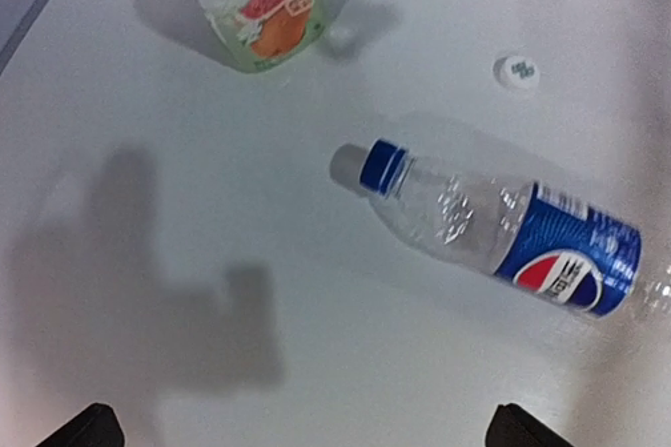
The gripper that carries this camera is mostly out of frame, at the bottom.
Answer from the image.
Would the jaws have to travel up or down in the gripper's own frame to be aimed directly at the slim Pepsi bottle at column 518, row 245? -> Down
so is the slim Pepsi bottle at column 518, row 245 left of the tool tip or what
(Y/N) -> N
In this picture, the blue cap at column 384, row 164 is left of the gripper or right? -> Right
